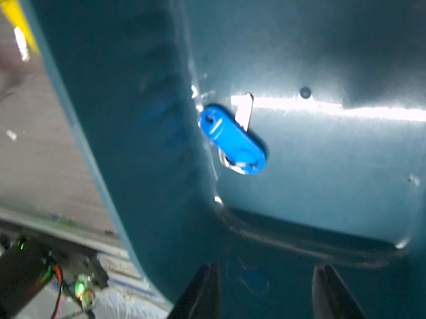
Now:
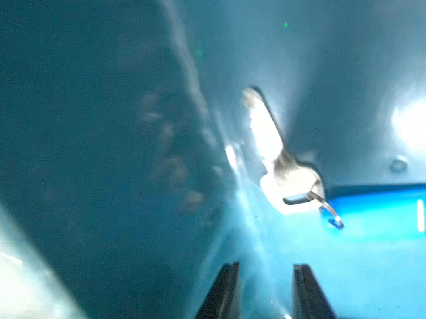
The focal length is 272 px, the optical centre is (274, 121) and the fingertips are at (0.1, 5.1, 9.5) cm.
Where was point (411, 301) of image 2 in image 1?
[307, 204]
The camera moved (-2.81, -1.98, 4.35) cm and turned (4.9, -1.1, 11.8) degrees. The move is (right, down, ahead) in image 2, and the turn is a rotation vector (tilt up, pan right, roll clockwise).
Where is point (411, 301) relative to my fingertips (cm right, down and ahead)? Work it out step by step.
Match in image 1: (307, 204)
Lens distortion: small
Corrected for the turn = (307, 204) rotated by (-4.9, 1.1, -11.8) degrees = (333, 221)
Parallax in y = 221 - 301 = -80 px
Pixels from centre = 221 - 121 = 100 px
Depth = (focal length · move down - pixels from centre · move ahead) / parallax = (272 · (-1.98) - 100 · 4.35) / (-80) = (-538.56 - 435) / (-80) = -973.56 / (-80) = 12.2 cm
Right of the camera ≈ 6.2 cm
Down from the camera ≈ 7.6 cm
Offset = (right, down, depth) - fingertips = (6.2, 7.6, 12.2) - (0.1, 5.1, 9.5) = (6.1, 2.5, 2.7) cm
Is that point where the fingertips would close? no
